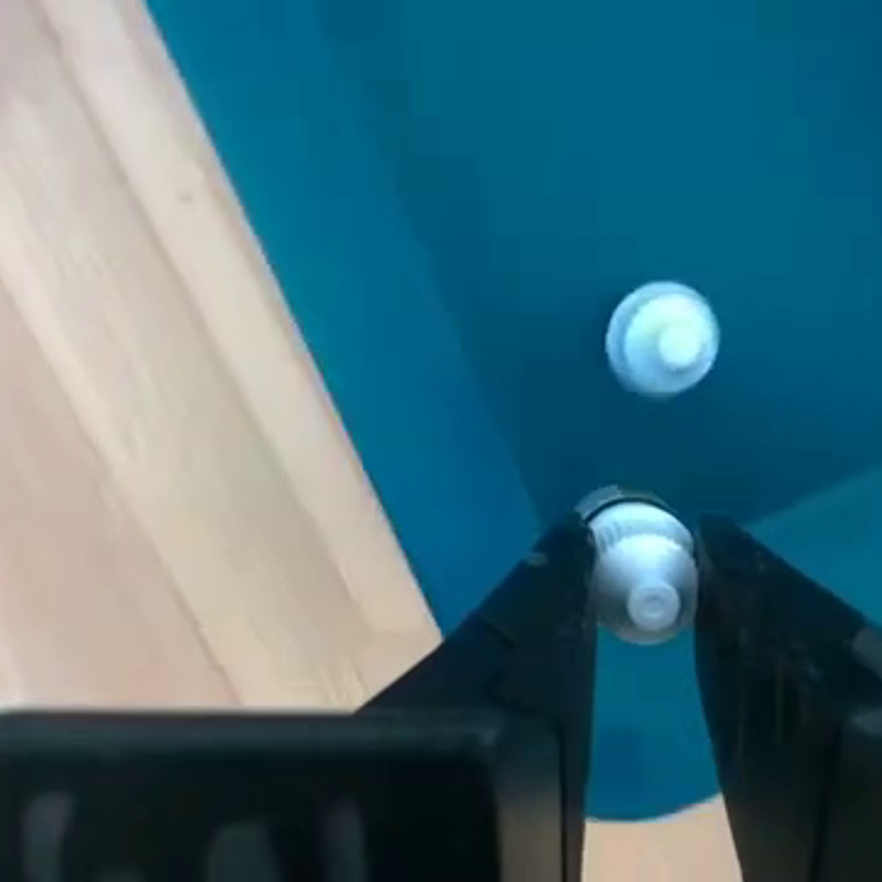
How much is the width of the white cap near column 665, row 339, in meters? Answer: 0.020
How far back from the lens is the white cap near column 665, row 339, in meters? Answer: 0.137
